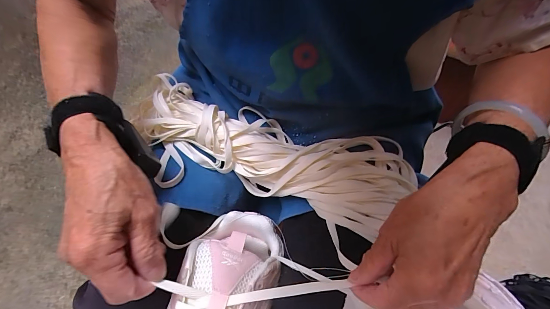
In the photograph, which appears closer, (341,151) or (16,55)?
(341,151)

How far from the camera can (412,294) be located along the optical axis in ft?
0.615

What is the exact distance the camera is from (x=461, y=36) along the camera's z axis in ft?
0.804

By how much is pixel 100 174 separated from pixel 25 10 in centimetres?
169.5

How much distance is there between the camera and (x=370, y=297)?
0.738 feet

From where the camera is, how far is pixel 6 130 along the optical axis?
0.886 m

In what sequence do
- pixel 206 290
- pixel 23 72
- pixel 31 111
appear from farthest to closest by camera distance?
pixel 23 72, pixel 31 111, pixel 206 290

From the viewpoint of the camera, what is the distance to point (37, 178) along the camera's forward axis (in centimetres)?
77.2

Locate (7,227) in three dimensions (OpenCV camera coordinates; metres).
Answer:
(-0.657, 0.180, 0.706)

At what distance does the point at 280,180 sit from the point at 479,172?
0.187 m

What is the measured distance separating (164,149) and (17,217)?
26.03 inches

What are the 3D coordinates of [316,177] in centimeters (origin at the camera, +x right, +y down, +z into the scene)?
(4.6, 2.6, 31.6)

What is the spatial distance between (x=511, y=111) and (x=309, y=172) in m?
0.181

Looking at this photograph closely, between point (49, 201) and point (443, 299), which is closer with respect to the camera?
point (443, 299)

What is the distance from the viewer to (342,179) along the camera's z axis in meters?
0.312

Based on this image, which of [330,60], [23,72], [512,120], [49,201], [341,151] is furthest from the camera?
[23,72]

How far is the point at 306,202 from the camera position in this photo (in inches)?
13.08

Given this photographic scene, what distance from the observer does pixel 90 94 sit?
0.245 m

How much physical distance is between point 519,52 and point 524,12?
0.039 meters

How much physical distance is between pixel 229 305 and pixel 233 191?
134mm

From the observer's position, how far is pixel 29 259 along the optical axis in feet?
2.162

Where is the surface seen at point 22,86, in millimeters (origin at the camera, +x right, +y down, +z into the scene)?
(-876, -237, 997)

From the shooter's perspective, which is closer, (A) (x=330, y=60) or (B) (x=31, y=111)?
(A) (x=330, y=60)
